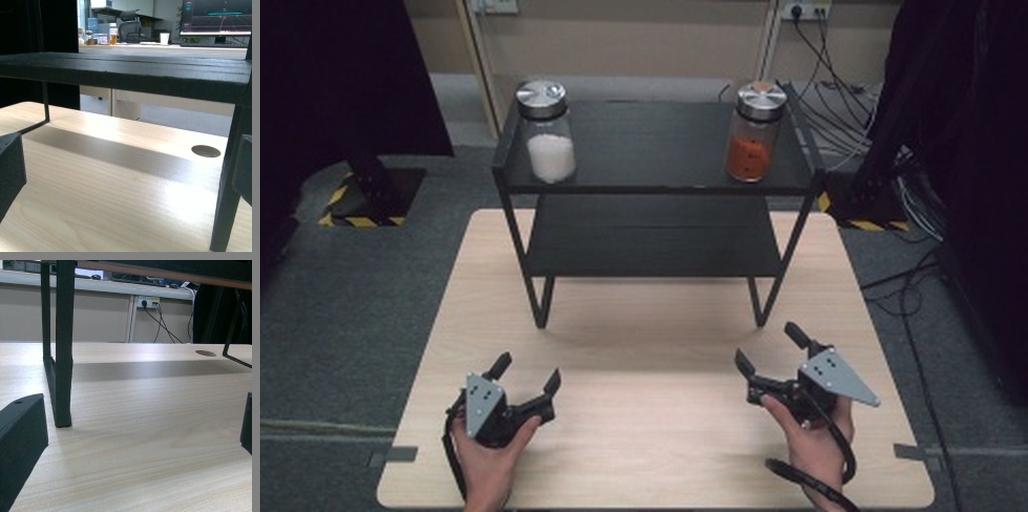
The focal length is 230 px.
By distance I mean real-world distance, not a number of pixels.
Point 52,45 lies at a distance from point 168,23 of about 5.06 meters.
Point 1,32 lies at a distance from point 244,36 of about 1.53 meters.
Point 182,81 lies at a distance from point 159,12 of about 6.37 meters.
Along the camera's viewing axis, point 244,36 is 1.58 meters out.
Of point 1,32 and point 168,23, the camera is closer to point 1,32.
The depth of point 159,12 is 5.81 meters.
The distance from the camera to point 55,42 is 1.42 meters.
